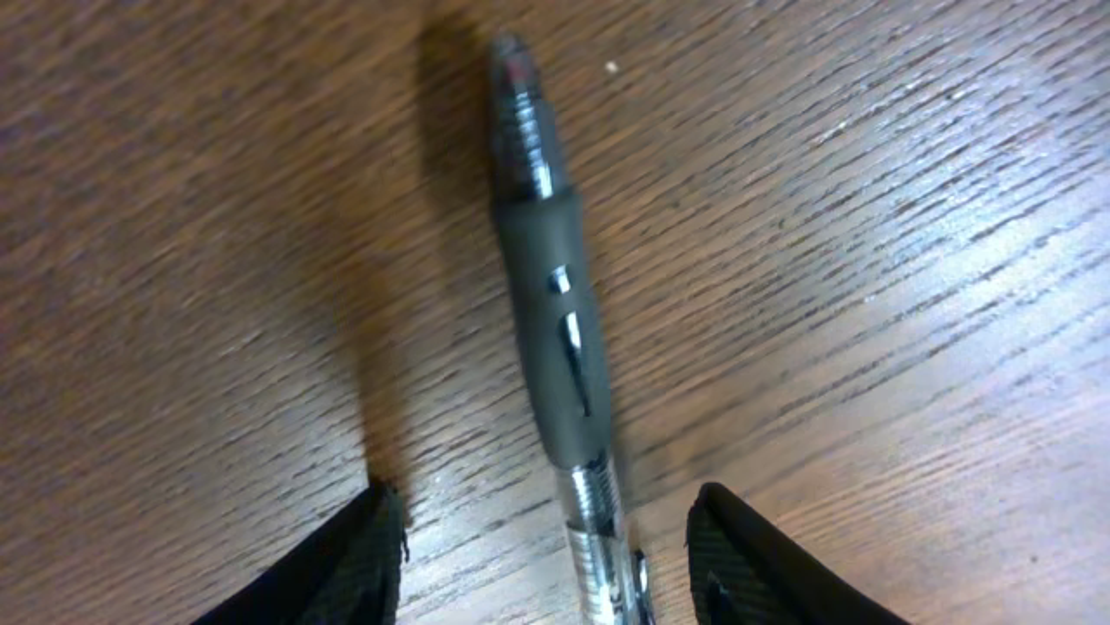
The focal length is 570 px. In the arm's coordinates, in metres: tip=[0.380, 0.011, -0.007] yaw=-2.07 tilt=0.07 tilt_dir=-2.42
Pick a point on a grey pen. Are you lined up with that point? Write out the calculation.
Grey pen: pixel (538, 202)
Where the gripper would land: (550, 504)
Gap right in the image ≈ -0.002 m
Gap up in the image ≈ 0.054 m
Image right, in the arm's axes = (cos(yaw), sin(yaw)) = (cos(-2.07), sin(-2.07)) = (-0.479, -0.878)
Image up, in the arm's axes = (-sin(yaw), cos(yaw)) = (0.878, -0.479)
Move = gap right × image right + gap up × image up = -0.002 × (-0.479, -0.878) + 0.054 × (0.878, -0.479) = (0.048, -0.024) m
Goal = tip + move = (0.380, 0.011) + (0.048, -0.024) = (0.428, -0.013) m
Distance to move = √(0.048² + (-0.024)²) = 0.054 m
Lined up (within 0.02 m)? 0.054 ≥ 0.02, so no
